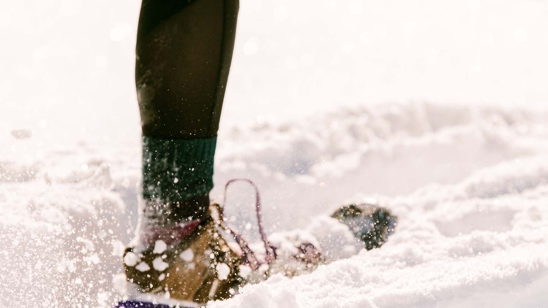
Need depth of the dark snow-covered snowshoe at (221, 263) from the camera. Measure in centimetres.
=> Approx. 117 centimetres.
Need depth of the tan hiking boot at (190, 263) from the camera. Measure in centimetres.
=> Approx. 112 centimetres.
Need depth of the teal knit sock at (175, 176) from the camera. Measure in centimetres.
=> Approx. 111 centimetres.
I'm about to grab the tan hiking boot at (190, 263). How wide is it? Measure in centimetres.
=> Approx. 10 centimetres.
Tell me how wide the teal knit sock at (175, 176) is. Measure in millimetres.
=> Approx. 93 millimetres.
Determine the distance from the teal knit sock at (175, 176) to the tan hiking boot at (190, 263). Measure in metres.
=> Approx. 0.11 metres.
